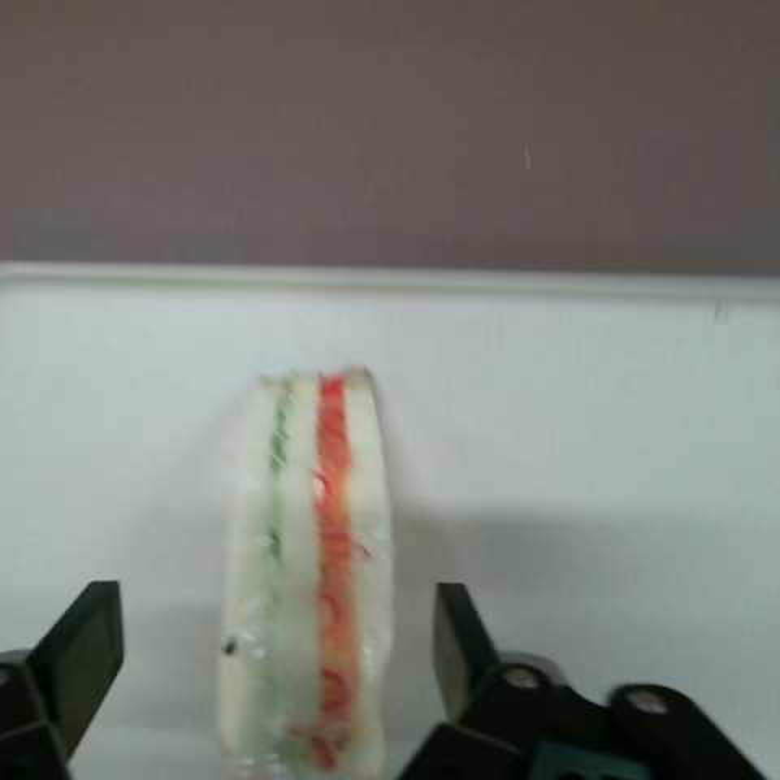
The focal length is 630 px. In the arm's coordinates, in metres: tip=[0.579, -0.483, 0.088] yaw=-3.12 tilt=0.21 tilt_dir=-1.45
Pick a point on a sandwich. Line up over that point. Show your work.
Sandwich: at (311, 569)
Where the gripper would land: (295, 562)
Offset right in the picture ≈ 0.005 m
Offset up in the picture ≈ -0.002 m
Picture right, in the arm's axes = (cos(yaw), sin(yaw)) = (cos(-3.12), sin(-3.12)) = (-1.000, -0.022)
Picture up, in the arm's axes = (-sin(yaw), cos(yaw)) = (0.022, -1.000)
Move = offset right * picture right + offset up * picture up = 0.005 * (-1.000, -0.022) + (-0.002) * (0.022, -1.000) = (-0.005, 0.002) m
Goal = tip + move = (0.579, -0.483) + (-0.005, 0.002) = (0.574, -0.481) m
Length of the move = sqrt((-0.005)^2 + 0.002^2) = 0.005 m
Lined up before moving (within 0.02 m)? 0.005 < 0.02, so yes
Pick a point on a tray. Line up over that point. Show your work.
Tray: at (585, 454)
Where the gripper would land: (295, 562)
Offset right in the picture ≈ 0.116 m
Offset up in the picture ≈ 0.034 m
Picture right, in the arm's axes = (cos(yaw), sin(yaw)) = (cos(-3.12), sin(-3.12)) = (-1.000, -0.022)
Picture up, in the arm's axes = (-sin(yaw), cos(yaw)) = (0.022, -1.000)
Move = offset right * picture right + offset up * picture up = 0.116 * (-1.000, -0.022) + 0.034 * (0.022, -1.000) = (-0.115, -0.037) m
Goal = tip + move = (0.579, -0.483) + (-0.115, -0.037) = (0.464, -0.520) m
Length of the move = sqrt((-0.115)^2 + (-0.037)^2) = 0.121 m
Lined up before moving (within 0.02 m)? 0.121 >= 0.02, so no
